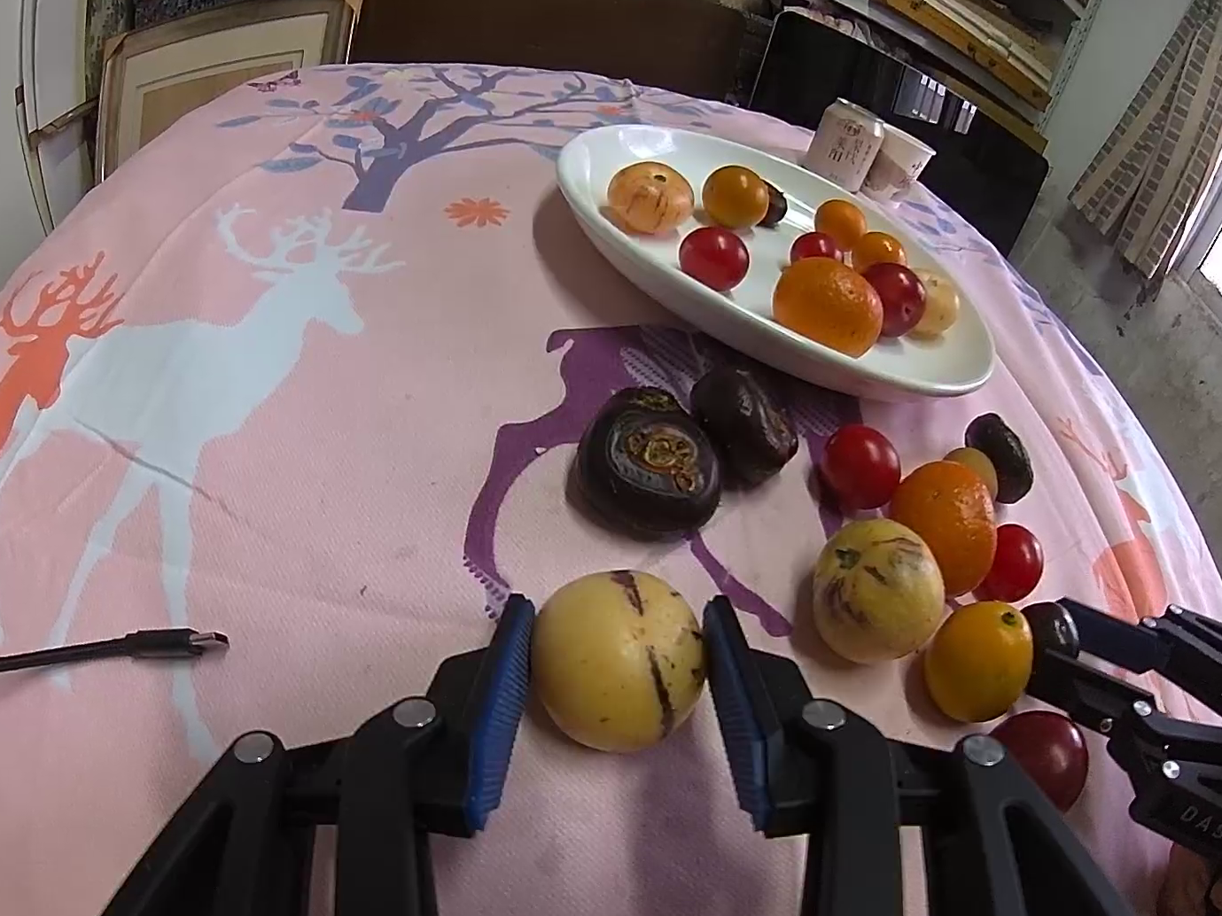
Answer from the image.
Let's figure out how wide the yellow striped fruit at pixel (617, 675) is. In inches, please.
1.4 in.
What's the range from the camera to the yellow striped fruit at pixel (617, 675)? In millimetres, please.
101 mm.
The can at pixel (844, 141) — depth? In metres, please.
0.421 m.
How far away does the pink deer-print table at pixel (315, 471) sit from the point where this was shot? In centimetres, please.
14.0 cm.
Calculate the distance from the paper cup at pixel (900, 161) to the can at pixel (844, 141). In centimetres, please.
7.5 cm.
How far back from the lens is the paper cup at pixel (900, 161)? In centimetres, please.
43.8 cm.
